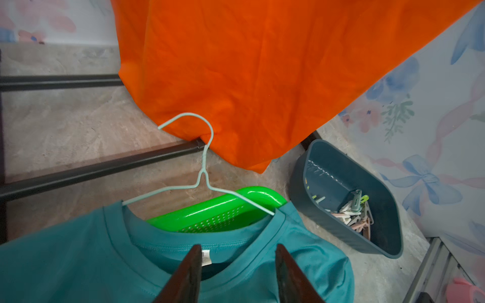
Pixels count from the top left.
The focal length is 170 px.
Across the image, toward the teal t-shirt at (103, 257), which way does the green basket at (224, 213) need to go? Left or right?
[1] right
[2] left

[2] left

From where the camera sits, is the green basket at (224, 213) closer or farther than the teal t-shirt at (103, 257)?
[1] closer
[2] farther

[2] farther

